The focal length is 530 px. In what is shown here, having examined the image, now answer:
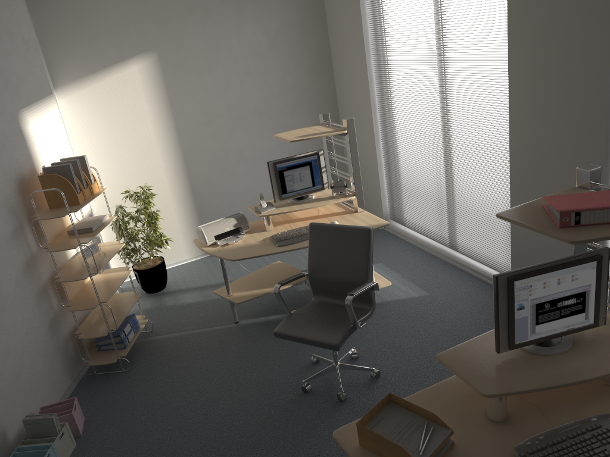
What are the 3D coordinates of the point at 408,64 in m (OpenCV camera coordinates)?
(0.97, -1.53, 4.93)

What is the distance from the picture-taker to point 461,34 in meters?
4.36

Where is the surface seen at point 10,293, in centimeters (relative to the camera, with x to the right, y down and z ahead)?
(-200, 44, 359)

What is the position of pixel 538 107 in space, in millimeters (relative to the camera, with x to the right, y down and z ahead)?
(1597, -828, 3608)

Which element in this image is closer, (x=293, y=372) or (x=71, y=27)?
(x=293, y=372)

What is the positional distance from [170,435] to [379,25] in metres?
4.24

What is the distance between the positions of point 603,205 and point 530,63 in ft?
6.15

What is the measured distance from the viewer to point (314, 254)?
3.73 meters

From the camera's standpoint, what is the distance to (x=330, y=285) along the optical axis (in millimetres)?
3701

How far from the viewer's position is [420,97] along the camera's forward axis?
492cm

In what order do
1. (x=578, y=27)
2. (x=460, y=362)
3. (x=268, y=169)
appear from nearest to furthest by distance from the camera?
(x=460, y=362)
(x=578, y=27)
(x=268, y=169)

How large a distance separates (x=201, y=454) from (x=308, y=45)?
4494mm

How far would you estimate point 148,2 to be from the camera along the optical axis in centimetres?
524

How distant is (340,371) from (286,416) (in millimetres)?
552

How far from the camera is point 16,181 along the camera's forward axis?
3.80 m

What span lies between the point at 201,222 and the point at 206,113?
1.24m

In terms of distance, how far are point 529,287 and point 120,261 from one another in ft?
15.5

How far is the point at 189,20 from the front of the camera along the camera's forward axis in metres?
5.44

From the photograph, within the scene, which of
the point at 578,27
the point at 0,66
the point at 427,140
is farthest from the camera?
the point at 427,140

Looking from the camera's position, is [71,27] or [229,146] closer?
[71,27]

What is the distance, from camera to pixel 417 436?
6.82ft

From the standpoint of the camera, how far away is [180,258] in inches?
241

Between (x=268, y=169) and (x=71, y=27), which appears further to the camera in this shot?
(x=71, y=27)
